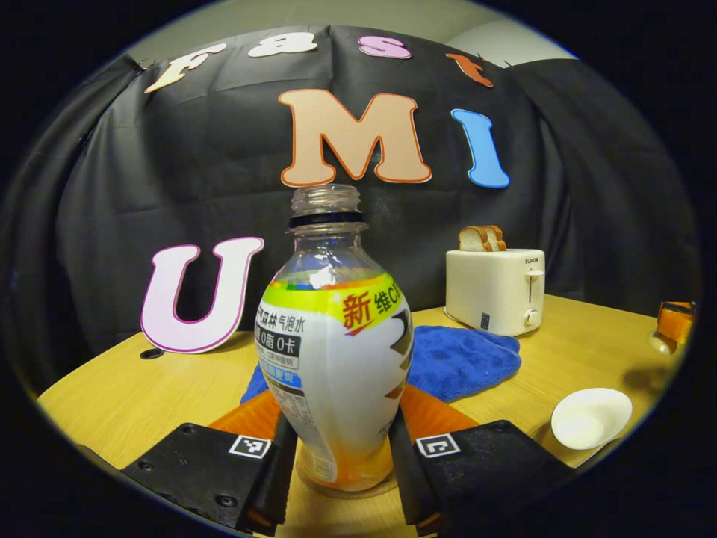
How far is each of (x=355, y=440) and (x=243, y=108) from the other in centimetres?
79.8

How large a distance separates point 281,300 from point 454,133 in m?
0.80

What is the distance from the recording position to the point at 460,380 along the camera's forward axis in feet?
0.79

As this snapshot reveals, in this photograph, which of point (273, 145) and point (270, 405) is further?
point (273, 145)

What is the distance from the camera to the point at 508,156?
64.1 cm

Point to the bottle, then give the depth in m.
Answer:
[334,359], 0.068 m

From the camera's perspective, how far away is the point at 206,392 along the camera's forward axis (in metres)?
0.24

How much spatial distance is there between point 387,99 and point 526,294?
681 millimetres

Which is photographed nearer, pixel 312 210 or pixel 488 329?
pixel 312 210

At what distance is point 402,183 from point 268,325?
615 mm

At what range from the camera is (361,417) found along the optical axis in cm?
7.5

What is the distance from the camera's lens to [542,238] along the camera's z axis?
2.316ft

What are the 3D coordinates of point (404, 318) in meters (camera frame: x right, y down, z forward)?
(0.017, 0.020, 0.084)

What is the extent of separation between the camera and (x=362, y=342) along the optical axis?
71 millimetres

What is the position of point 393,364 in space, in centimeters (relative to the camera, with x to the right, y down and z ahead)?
(1.2, 3.8, 7.7)

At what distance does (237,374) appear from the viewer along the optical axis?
0.31 meters

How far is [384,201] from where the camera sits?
0.60 meters

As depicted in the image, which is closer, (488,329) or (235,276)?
(488,329)

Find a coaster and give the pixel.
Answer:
(344,489)
